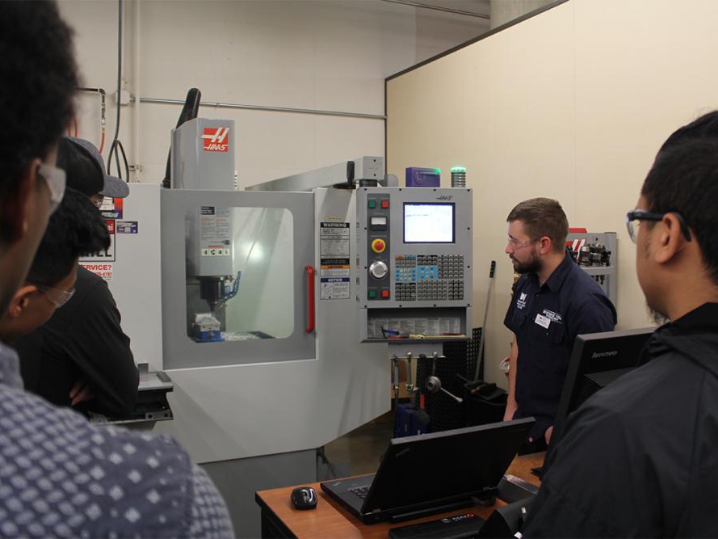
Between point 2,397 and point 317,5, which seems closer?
point 2,397

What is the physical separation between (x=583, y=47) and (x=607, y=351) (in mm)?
2683

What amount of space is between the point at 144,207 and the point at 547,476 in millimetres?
2105

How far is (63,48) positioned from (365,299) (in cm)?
242

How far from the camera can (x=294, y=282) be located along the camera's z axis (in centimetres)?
290

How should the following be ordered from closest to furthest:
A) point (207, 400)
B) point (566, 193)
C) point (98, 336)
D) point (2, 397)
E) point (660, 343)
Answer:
point (2, 397), point (660, 343), point (98, 336), point (207, 400), point (566, 193)

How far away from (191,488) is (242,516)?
2.45 metres

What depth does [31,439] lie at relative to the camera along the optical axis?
0.42 metres

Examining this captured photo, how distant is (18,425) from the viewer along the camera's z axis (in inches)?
16.6

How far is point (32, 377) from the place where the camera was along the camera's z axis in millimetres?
1546

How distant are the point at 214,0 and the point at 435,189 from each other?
9.00 feet

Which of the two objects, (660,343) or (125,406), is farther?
(125,406)

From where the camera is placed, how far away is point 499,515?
1.27 metres

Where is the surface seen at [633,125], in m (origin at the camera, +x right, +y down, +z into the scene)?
(1.40, -0.73, 3.15)

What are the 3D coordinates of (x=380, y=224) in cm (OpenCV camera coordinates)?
(10, -21, 286)

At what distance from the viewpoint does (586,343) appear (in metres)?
1.25

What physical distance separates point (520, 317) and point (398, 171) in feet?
9.22

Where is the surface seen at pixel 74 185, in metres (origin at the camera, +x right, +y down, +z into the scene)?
(-0.62, -0.18, 1.33)

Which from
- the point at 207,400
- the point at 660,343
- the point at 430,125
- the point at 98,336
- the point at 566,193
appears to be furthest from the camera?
the point at 430,125

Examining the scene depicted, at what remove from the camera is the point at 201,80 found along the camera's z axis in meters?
4.58

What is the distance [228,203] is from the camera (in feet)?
9.00

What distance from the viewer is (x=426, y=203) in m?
2.90

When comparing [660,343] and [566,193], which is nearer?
[660,343]
